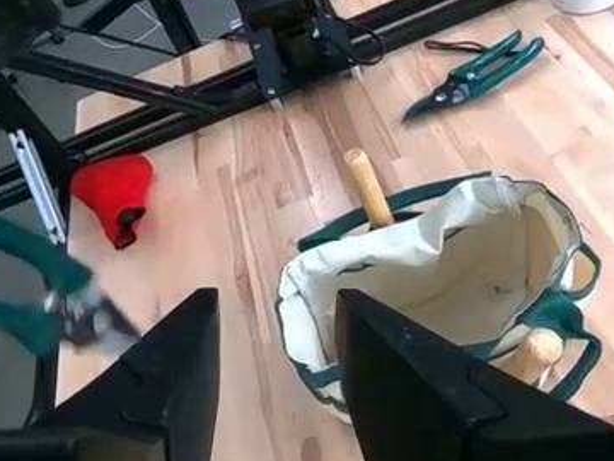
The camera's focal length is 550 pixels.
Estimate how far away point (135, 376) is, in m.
0.070
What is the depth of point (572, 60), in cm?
58.1
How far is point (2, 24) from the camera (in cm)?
21.2
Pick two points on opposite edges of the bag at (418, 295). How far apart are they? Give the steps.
Physical size ~ 20.1 cm
Opposite edges: (276, 309), (596, 279)
Size in the image = sqrt((596 - 276)**2 + (309 - 279)**2) = 321 px
